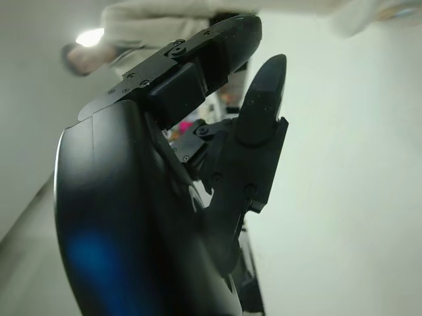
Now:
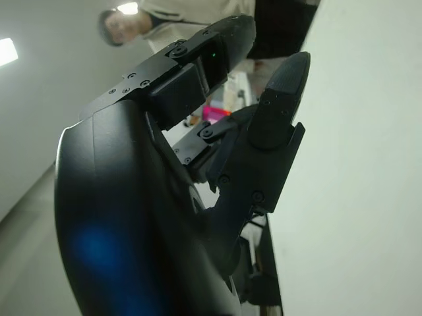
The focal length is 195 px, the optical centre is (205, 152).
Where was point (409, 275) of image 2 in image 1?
[349, 269]
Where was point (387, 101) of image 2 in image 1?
[315, 116]
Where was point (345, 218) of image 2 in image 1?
[300, 220]
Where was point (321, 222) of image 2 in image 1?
[285, 226]
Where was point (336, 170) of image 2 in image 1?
[290, 177]
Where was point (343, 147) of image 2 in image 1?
[292, 156]
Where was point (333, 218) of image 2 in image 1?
[293, 222]
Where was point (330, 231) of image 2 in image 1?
[292, 233]
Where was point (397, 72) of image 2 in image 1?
[320, 90]
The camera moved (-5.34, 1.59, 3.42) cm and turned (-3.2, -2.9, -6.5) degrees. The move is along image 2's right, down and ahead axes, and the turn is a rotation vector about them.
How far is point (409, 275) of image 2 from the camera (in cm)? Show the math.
Match in image 1: (349, 269)
Lens distortion: too large to triangulate
Depth ≈ 21.1 cm
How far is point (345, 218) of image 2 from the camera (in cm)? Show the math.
Match in image 1: (300, 220)
Lens distortion: small
Corrected for the turn = (300, 220) rotated by (3.2, 2.9, 6.5) degrees = (303, 220)
Parallax in x = 303 - 345 = -42 px
Pixels from centre = 303 - 205 = 98 px
Depth = (focal length * move right - pixels from centre * move ahead) / parallax = (195 * (-5.34) - 98 * 3.42) / (-42) = (-1041.3 - 335.16) / (-42) = -1376.46 / (-42) = 32.8 cm
